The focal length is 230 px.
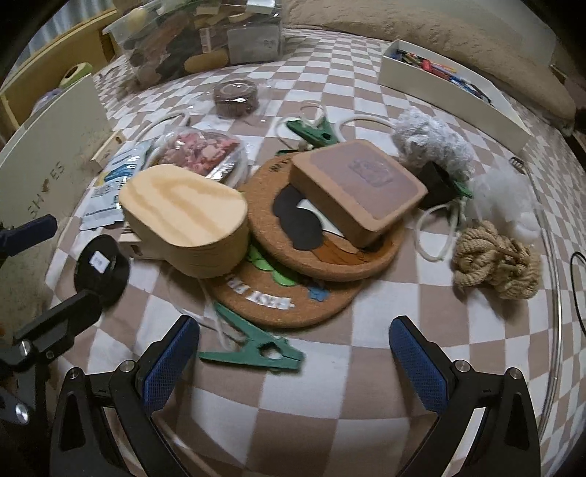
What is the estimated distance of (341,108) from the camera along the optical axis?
207 mm

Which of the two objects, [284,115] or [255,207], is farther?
[284,115]

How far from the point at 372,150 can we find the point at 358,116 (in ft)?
0.298

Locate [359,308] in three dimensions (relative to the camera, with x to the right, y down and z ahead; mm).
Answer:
(33, 29, 113)

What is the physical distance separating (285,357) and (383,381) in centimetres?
5.2

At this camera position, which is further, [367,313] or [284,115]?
[284,115]

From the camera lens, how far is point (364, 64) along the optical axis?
0.973 ft

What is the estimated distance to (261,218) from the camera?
11.1cm

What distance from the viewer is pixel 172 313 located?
0.365 feet

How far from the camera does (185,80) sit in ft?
0.946

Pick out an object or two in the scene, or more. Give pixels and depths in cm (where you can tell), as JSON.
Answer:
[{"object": "green clothespin", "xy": [253, 349], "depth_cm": 9.5}, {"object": "rectangular brown-topped box", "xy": [357, 187], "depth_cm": 11.3}, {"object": "jute rope knot", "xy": [496, 264]}]

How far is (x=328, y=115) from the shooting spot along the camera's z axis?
19.7cm

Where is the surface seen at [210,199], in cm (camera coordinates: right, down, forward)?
(-4.0, -2.5, 9.9)

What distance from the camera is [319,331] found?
108mm

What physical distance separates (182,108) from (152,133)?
0.054 m

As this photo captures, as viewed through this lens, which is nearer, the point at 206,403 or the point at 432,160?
the point at 206,403

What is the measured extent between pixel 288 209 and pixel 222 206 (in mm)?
35

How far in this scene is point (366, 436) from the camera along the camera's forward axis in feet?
0.264
